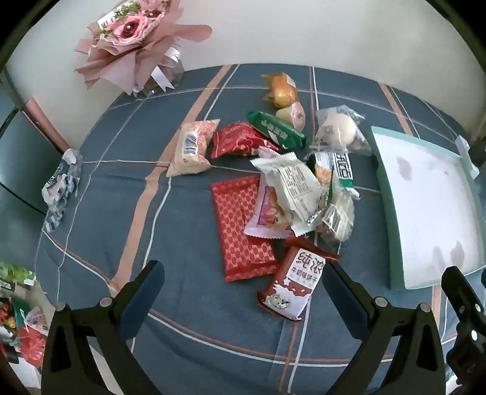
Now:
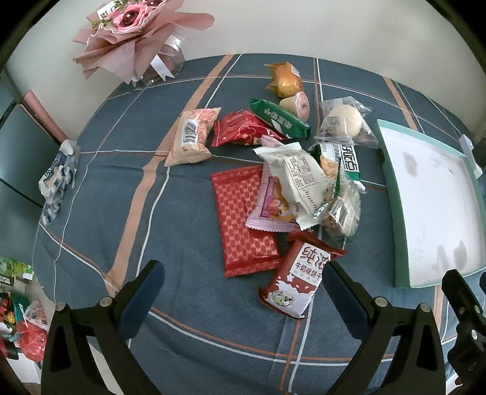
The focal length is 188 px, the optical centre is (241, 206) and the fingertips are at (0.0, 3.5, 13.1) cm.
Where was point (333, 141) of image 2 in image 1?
[328, 150]
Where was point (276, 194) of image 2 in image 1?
[272, 203]
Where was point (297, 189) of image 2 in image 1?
[292, 198]
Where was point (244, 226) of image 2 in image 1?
[243, 233]
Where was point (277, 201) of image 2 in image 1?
[274, 210]
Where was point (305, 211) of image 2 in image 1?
[299, 218]
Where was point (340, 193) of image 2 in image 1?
[332, 200]
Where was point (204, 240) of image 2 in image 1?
[204, 247]
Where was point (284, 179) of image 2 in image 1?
[279, 189]
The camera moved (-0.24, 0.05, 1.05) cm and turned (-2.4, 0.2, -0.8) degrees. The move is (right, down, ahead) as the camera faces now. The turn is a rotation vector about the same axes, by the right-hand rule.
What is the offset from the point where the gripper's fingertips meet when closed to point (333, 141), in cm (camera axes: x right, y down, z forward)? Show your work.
In image 1: (328, 150)
Lens distortion: too large to triangulate
Estimated depth ≈ 20.6 cm
Right of the camera ≈ 11.6 cm
Down from the camera ≈ -8.2 cm
Offset = (right, down, depth) - fingertips = (11.6, -8.2, 20.6) - (0.0, 3.5, 13.1) = (11.6, -11.7, 7.5) cm
Would closing now pinch that exact spot? no
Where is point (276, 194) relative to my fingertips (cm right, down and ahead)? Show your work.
In image 1: (272, 203)
Lens distortion: small
Without the rotation = (272, 203) rotated by (2.4, -0.2, 0.8) degrees = (271, 196)
Parallax in x = 271 - 276 = -5 px, too small to triangulate
Estimated depth ≈ 16.9 cm
Right of the camera = (x - centre x) × depth / focal length = (276 - 241) × 16.9 / 188 = 3.1 cm
Down from the camera = (y - centre y) × depth / focal length = (194 - 206) × 16.9 / 188 = -1.1 cm
Offset = (right, down, depth) - fingertips = (3.1, -1.1, 16.9) - (0.0, 3.5, 13.1) = (3.1, -4.6, 3.8) cm
Would closing now pinch that exact spot? no
